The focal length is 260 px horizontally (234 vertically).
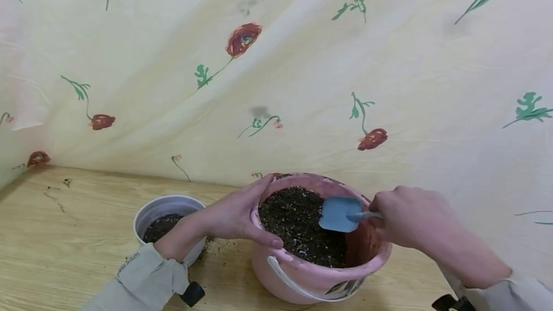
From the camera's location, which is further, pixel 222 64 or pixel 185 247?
pixel 222 64

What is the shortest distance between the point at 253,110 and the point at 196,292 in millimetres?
386

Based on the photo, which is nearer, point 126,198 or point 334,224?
point 334,224

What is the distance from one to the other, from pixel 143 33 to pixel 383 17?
0.414 metres

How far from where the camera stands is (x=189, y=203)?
0.493 meters

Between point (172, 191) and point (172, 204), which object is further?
point (172, 191)

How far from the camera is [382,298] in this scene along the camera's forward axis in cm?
51.9

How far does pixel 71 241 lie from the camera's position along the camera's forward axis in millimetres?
472

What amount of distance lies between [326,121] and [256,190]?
0.267 metres

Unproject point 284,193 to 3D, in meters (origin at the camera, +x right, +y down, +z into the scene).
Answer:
(0.015, 0.079, 0.494)

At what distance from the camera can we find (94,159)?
624 millimetres

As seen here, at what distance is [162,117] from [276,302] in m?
0.470

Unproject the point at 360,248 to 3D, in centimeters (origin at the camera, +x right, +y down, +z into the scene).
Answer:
(14.0, 17.4, 46.8)

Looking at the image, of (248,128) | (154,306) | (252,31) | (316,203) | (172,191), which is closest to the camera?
(154,306)

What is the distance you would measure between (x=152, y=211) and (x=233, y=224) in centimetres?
21.2

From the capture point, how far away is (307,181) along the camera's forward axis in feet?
1.671

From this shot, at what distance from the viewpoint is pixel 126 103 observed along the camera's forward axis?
0.538 metres

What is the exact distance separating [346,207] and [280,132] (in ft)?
0.745

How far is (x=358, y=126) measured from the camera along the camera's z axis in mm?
599

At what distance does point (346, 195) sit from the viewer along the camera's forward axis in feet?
1.660

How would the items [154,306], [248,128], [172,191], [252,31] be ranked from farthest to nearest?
[172,191], [248,128], [252,31], [154,306]

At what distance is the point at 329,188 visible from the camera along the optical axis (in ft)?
1.680

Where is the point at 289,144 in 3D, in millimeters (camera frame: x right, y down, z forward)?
(29, -30, 625)
